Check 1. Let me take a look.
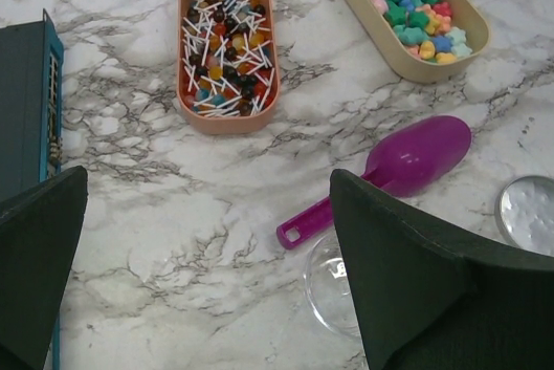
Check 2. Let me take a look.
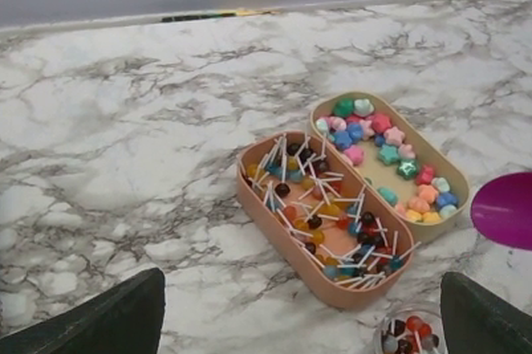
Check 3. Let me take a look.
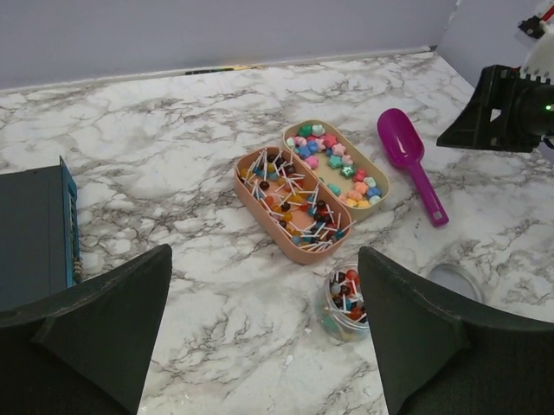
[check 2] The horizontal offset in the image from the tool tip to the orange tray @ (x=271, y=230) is 4 centimeters to the left.
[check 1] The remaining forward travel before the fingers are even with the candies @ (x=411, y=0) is 34 centimeters.
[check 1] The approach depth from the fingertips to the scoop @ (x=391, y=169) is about 13 centimeters.
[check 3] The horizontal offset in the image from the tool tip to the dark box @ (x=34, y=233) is 28 centimeters to the left.
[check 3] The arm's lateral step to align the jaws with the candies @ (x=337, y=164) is 10 centimeters to the right.
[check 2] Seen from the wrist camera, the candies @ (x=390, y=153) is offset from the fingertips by 8 centimeters to the right.
